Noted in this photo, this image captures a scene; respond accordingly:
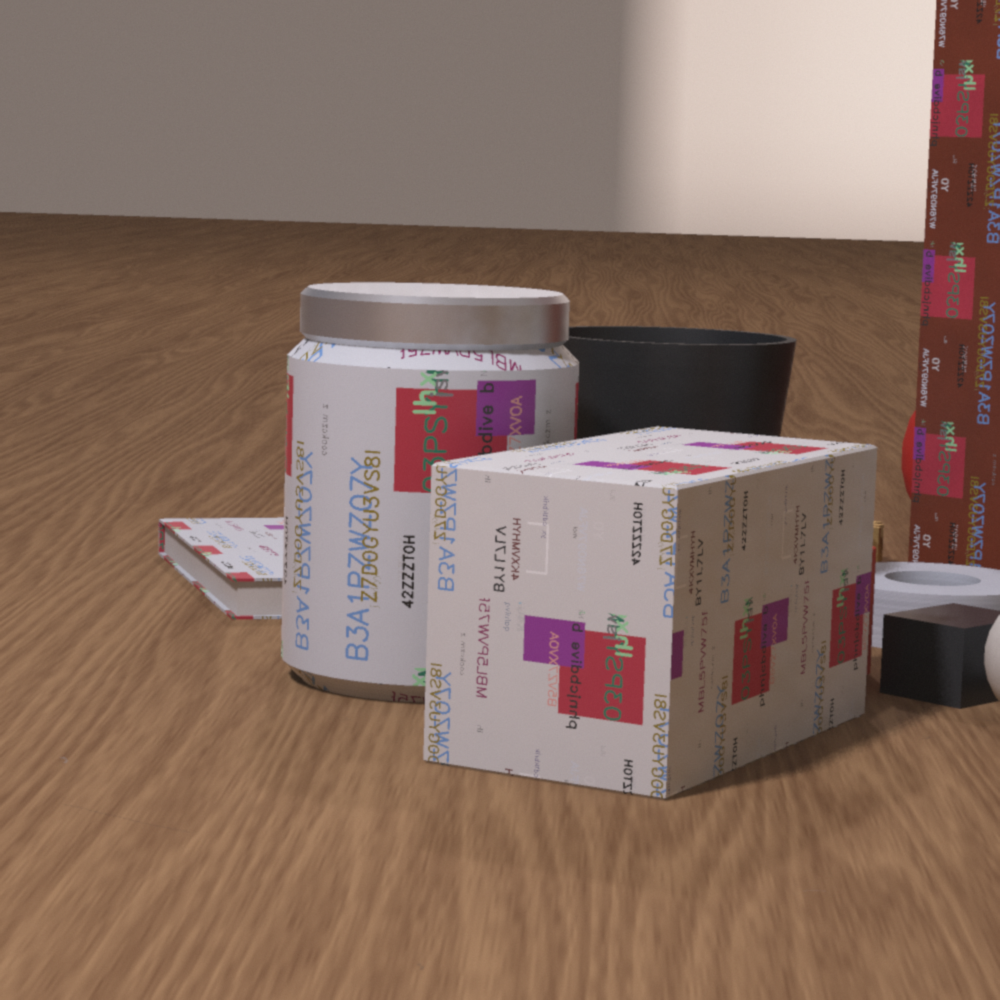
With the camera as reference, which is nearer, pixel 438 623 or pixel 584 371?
pixel 438 623

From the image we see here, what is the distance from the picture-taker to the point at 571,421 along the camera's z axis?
797 millimetres

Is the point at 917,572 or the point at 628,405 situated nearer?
the point at 628,405

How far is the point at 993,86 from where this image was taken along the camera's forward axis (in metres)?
1.009

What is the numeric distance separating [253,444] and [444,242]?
3.104 m

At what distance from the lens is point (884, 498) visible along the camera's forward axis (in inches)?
50.75

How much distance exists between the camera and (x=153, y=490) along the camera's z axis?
1235 millimetres

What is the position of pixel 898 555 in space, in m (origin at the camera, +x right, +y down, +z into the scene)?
(0.160, 0.022, 1.105)

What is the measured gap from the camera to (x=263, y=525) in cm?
103.5

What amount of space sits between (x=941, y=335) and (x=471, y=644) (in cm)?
39.0

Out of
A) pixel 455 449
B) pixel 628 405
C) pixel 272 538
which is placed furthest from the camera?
pixel 272 538

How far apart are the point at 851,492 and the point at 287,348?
1.373 meters

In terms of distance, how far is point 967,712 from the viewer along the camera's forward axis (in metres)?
0.794

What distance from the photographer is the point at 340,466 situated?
77.7 cm

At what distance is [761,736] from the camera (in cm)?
72.2

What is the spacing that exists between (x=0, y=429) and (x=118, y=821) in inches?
33.76

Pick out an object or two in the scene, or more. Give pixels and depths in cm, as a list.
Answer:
- block (937,655): 80.3 cm

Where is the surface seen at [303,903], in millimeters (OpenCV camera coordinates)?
(-41, 84, 574)
